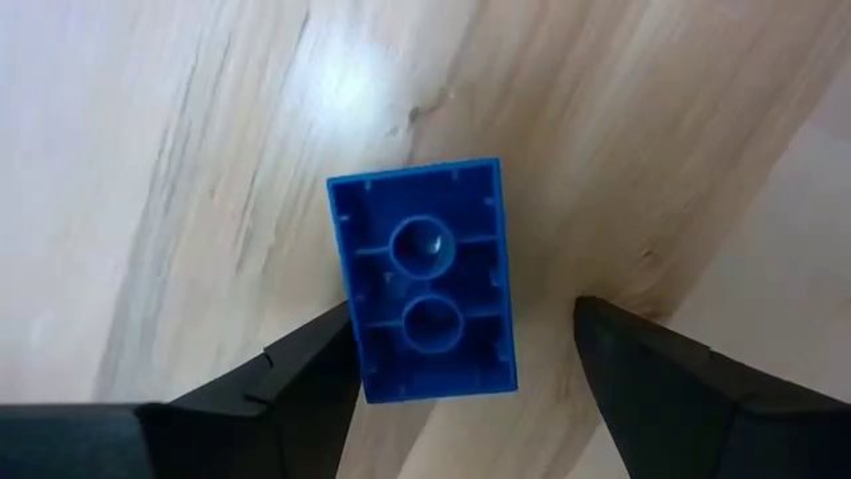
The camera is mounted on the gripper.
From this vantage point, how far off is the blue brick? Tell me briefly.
The blue brick is at a depth of 3.1 inches.
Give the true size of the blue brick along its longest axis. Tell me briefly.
The longest measurement of the blue brick is around 1.8 inches.
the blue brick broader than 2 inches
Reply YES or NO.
NO.
